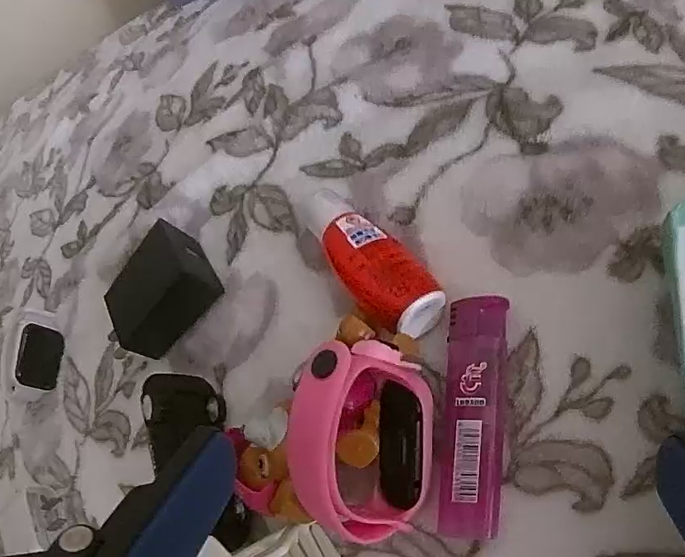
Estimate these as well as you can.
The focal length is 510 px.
How far from the camera would you say the spot at 155,59 is? No need to be exact. Reply in plain English. Answer: The spot at 155,59 sits about 37 cm away.
How far from the camera would you say the spot at 640,385 is? No need to be exact. Reply in plain English. Answer: The spot at 640,385 sits about 14 cm away.
How far from the camera would you say the spot at 658,301 is? No need to be exact. Reply in plain English. Answer: The spot at 658,301 sits about 15 cm away.
How far from the camera would you say the spot at 32,71 is? No need to be exact. Reply in plain English. Answer: The spot at 32,71 sits about 55 cm away.
How far from the camera would you say the spot at 152,503 is? No need to be exact. Reply in plain English. Answer: The spot at 152,503 sits about 8 cm away.
